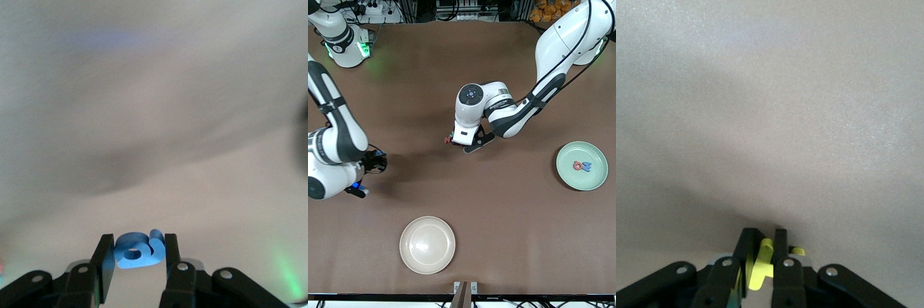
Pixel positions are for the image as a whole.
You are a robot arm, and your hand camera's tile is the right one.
Q1. Tell the distance of the fingers tips to the yellow letter near (763, 266).
A1. 0.017 m

